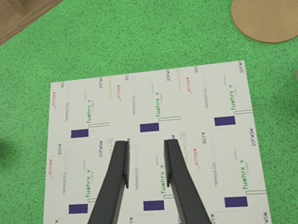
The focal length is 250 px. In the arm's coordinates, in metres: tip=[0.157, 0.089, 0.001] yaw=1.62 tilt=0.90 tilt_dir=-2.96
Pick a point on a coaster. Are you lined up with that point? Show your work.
Coaster: pixel (271, 18)
Where the gripper would land if lowered vertically: (163, 160)
Gap right in the image ≈ 0.133 m
Gap up in the image ≈ 0.172 m
Image right, in the arm's axes = (cos(yaw), sin(yaw)) = (cos(1.62), sin(1.62)) = (-0.049, 0.999)
Image up, in the arm's axes = (-sin(yaw), cos(yaw)) = (-0.999, -0.049)
Move = gap right × image right + gap up × image up = 0.133 × (-0.049, 0.999) + 0.172 × (-0.999, -0.049) = (-0.178, 0.124) m
Goal = tip + move = (0.157, 0.089) + (-0.178, 0.124) = (-0.021, 0.213) m
Distance to move = √((-0.178)² + 0.124²) = 0.217 m
Lined up (within 0.02 m)? 0.217 ≥ 0.02, so no
